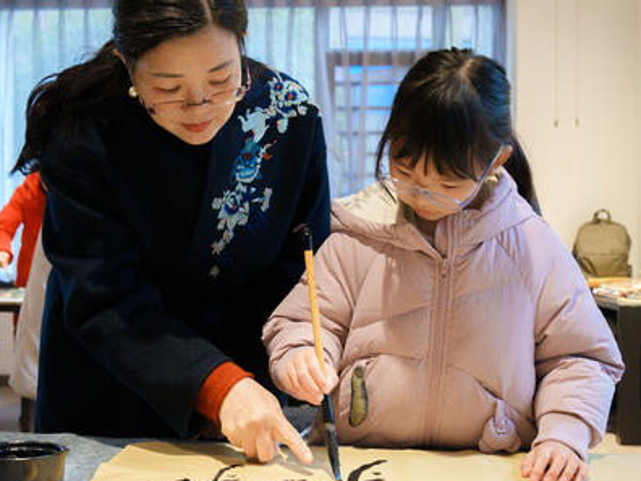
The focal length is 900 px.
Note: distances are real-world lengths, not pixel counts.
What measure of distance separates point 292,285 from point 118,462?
0.43 m

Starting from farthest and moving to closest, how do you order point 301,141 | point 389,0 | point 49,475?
1. point 389,0
2. point 301,141
3. point 49,475

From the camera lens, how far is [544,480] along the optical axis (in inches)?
41.4

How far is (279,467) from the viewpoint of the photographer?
1096 millimetres

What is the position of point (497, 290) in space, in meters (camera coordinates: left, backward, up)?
(-0.24, -1.24, -0.07)

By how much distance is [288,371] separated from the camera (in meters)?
1.14

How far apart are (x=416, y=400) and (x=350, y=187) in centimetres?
398

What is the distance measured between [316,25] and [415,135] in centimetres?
411

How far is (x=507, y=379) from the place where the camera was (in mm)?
1215

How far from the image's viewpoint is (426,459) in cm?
115

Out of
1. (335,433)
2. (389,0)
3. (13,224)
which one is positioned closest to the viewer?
(335,433)

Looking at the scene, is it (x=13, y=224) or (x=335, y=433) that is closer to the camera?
(x=335, y=433)

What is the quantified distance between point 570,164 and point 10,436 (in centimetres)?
405

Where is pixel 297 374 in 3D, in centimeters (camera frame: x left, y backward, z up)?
(3, -113, -17)

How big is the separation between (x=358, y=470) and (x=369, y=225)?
0.38 meters

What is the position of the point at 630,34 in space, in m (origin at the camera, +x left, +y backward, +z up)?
(-1.62, -4.81, 1.08)

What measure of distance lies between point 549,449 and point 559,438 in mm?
26

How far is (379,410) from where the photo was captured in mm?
1236

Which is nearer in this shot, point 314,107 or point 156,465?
point 156,465

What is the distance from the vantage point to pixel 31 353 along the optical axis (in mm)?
2781

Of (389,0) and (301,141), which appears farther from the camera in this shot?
(389,0)

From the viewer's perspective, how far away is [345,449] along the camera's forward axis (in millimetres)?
1200

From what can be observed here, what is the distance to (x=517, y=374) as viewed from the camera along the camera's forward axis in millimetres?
1219
